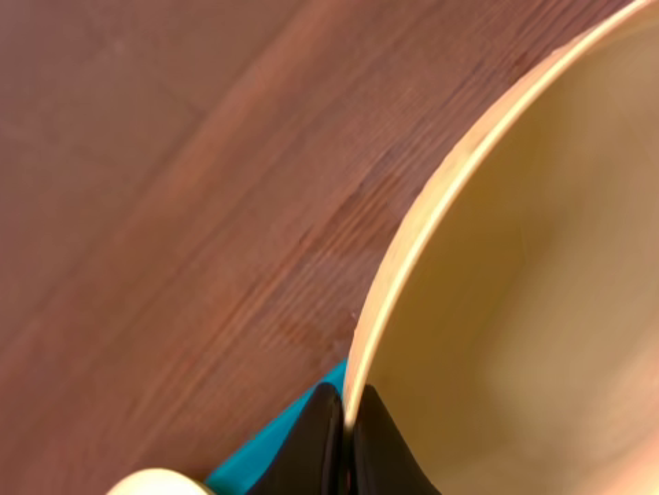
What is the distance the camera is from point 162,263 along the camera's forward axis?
0.510 m

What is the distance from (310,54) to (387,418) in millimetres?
469

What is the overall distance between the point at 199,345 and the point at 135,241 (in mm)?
201

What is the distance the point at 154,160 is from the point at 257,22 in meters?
0.212

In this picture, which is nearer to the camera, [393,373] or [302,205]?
[393,373]

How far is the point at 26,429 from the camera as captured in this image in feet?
1.843

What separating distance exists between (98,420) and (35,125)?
12.79 inches

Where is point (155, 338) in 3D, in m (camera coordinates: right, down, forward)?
(-0.182, 0.096, 0.473)

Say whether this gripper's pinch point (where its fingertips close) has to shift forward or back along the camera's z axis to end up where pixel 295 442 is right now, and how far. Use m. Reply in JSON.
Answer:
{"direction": "back", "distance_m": 0.027}

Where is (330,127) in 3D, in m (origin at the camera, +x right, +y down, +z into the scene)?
(0.001, -0.114, 0.426)

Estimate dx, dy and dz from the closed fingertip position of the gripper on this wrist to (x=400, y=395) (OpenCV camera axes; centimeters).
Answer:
(1.3, -0.1, 0.3)

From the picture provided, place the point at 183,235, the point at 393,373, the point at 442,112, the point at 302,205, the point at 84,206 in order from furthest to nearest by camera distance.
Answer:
the point at 84,206
the point at 183,235
the point at 302,205
the point at 442,112
the point at 393,373

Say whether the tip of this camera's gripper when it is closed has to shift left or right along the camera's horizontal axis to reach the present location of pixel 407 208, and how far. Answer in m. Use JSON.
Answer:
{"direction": "right", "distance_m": 0.058}

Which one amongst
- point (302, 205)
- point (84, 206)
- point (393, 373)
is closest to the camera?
point (393, 373)

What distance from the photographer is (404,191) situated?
35.2 cm

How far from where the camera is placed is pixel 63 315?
23.70 inches

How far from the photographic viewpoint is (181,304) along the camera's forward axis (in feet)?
1.530

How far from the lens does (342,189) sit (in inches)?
15.39

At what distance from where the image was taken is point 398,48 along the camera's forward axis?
408mm

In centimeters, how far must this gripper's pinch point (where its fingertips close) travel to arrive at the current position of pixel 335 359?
24.8

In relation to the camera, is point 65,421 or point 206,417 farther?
point 65,421

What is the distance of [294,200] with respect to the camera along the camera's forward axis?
0.421 metres

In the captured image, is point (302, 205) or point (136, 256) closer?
point (302, 205)

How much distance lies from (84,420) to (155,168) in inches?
12.09

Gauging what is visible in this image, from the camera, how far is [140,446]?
43.2cm

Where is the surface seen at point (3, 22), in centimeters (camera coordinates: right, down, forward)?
(-30.3, -20.9, 42.3)

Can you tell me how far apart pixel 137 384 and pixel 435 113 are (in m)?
0.392
